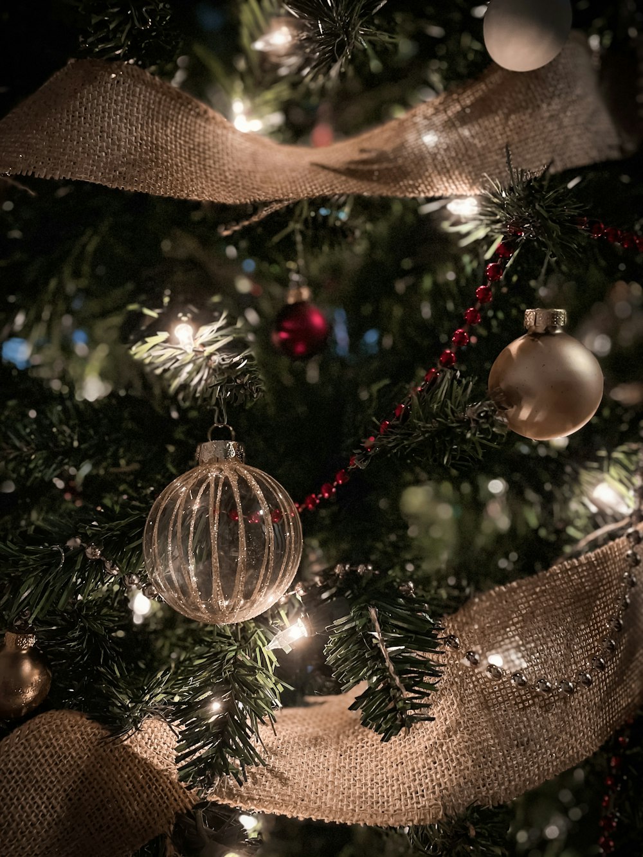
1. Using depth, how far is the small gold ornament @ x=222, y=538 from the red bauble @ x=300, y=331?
0.136 m
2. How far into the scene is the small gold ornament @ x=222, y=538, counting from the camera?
Estimated at 0.361 m.
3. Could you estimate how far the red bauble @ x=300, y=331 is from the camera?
The camera is 0.451 m from the red bauble @ x=300, y=331.
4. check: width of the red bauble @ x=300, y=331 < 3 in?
yes
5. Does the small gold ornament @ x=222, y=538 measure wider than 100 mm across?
no
